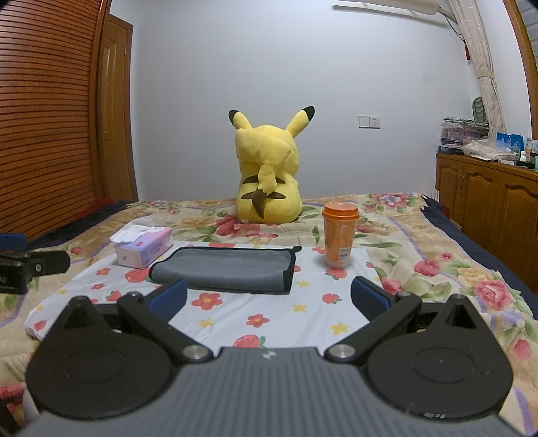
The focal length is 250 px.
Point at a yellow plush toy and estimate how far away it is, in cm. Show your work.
Location: (268, 198)
Edges: (272, 126), (276, 224)
Span in pixels = √((276 − 272)² + (224 − 126)²) = 98 px
Real span ≈ 35.7 cm
Distance from the camera = focal length × real span ÷ span in pixels = 250 × 35.7 ÷ 98 = 91.1 cm
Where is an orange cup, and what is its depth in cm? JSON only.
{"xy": [340, 216], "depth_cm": 49.8}
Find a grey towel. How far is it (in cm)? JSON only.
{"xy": [215, 269], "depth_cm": 51.2}
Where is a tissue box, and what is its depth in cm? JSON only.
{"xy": [137, 254], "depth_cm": 52.4}
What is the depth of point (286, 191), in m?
0.878
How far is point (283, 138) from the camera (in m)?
0.854
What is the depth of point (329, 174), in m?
1.806
